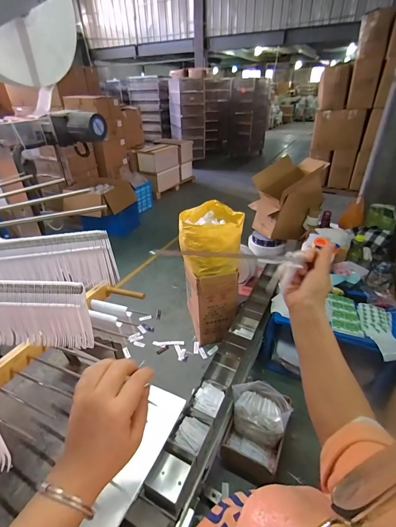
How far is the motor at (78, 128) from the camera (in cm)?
72.5
